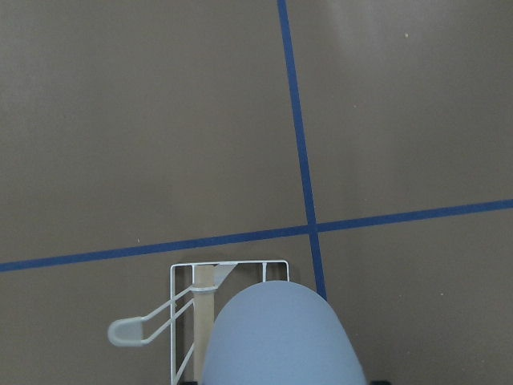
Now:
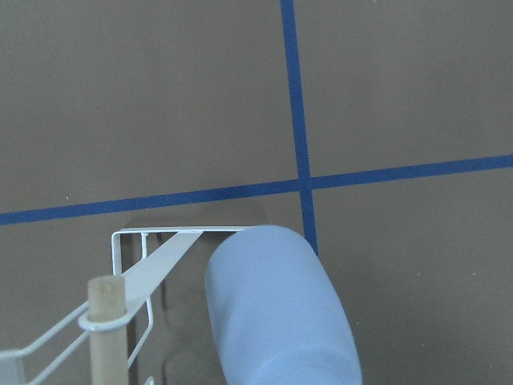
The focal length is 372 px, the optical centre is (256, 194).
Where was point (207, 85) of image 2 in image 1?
[242, 160]
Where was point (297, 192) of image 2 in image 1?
[307, 235]
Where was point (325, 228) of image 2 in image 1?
[328, 260]
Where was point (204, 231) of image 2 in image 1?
[239, 263]
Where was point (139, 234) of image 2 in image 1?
[190, 266]
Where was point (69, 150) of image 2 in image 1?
[142, 205]
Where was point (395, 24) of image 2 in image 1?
[370, 119]
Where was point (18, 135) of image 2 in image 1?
[106, 195]
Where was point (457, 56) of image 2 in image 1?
[413, 139]
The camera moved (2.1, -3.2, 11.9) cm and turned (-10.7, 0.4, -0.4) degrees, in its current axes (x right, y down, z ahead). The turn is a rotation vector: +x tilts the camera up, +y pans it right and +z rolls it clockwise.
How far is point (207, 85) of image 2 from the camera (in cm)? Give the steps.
Match in image 1: (242, 160)
Lens distortion: small
Corrected for the turn = (242, 160) rotated by (10.7, -0.4, 0.4) degrees = (239, 88)
Disparity in x = 239 - 207 = 32 px
Pixels from centre = 239 - 256 = -17 px
Depth = (focal length · move right - pixels from centre · move ahead) / disparity = (372 · 2.1 - (-17) · 11.9) / 32 = (781.2 - (-202.3)) / 32 = 983.5 / 32 = 30.7 cm
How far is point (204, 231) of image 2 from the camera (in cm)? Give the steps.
Match in image 1: (239, 263)
Lens distortion: small
Corrected for the turn = (239, 263) rotated by (10.7, -0.4, 0.4) degrees = (236, 193)
Disparity in y = 193 - 231 = -38 px
Pixels from centre = 193 - 194 = -1 px
Depth = (focal length · move down - pixels from centre · move ahead) / disparity = (372 · (-3.2) - (-1) · 11.9) / (-38) = (-1190.4 - (-11.9)) / (-38) = -1178.5 / (-38) = 31.0 cm
